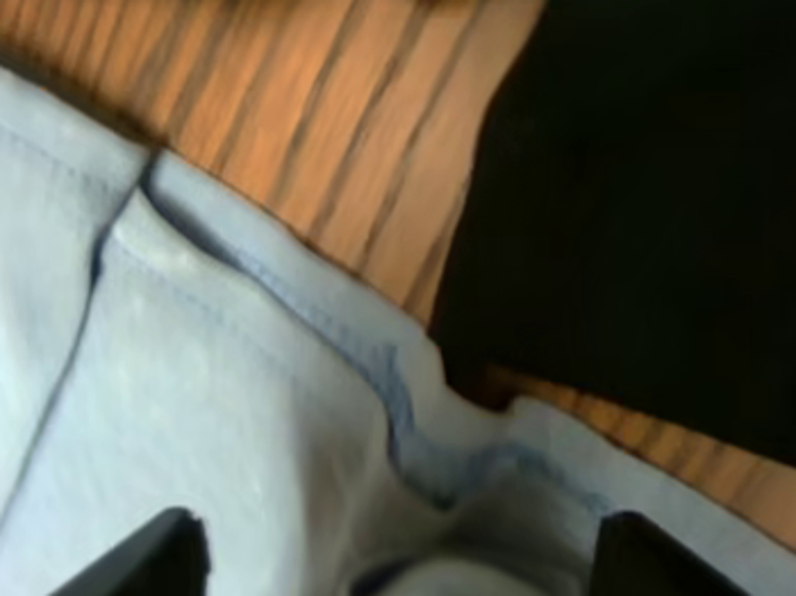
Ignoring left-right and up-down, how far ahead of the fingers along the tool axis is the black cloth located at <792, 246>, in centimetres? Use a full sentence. Counting only the direction the gripper points, the black cloth located at <792, 246> is ahead of the jaw tips by 2.4 cm.
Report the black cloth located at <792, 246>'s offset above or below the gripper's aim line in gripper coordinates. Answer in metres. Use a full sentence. The TCP, moving up or down in gripper coordinates to center on the black cloth located at <792, 246>, needs to go 0.033 m up.
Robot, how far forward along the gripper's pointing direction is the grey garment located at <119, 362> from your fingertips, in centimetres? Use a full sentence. Projected onto the approach axis, the distance from the fingertips to the grey garment located at <119, 362> comes to 4.4 cm.
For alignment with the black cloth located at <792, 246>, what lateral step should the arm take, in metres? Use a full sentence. The side offset from the fingertips to the black cloth located at <792, 246> works out to 0.055 m to the right.
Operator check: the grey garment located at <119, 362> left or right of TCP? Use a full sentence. Relative to the end effector, the grey garment located at <119, 362> falls on the left.
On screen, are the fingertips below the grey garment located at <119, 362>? Yes.
